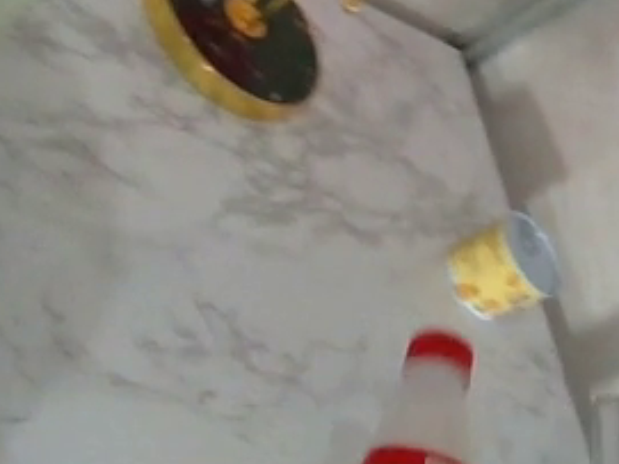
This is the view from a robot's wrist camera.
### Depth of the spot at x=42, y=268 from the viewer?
46.6 cm.

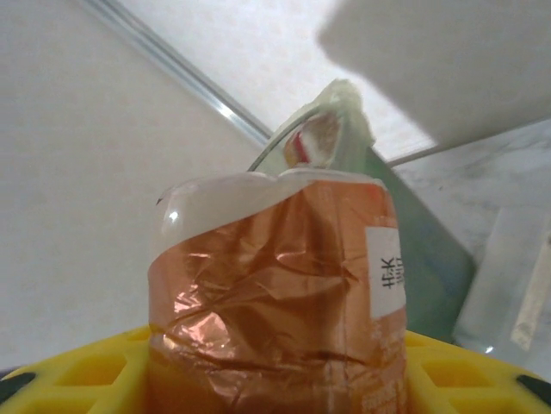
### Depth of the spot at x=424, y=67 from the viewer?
53.6 cm.

